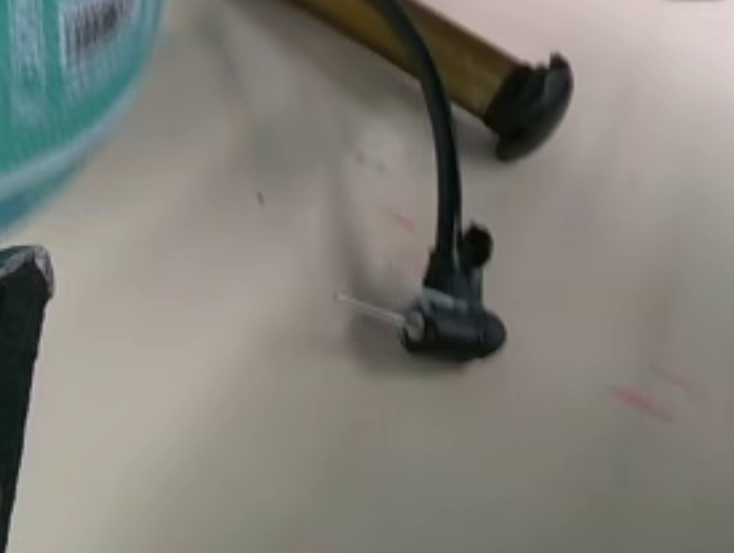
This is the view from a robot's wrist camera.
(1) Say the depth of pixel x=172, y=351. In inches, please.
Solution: It's 11.7 inches away.
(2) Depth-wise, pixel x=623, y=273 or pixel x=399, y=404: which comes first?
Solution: Pixel x=399, y=404, by the look of it.
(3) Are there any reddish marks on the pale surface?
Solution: Yes, a few faint ones.
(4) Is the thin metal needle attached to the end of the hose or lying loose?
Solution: The needle is attached to the fitting at the end of the hose.
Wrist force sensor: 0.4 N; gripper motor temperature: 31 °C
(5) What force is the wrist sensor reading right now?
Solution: The wrist force sensor reads 0.4 N.
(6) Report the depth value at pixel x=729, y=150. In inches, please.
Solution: That's 19.3 inches.
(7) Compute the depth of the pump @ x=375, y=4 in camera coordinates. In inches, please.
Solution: 16.2 inches from the camera.
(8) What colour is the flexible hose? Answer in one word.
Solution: Black
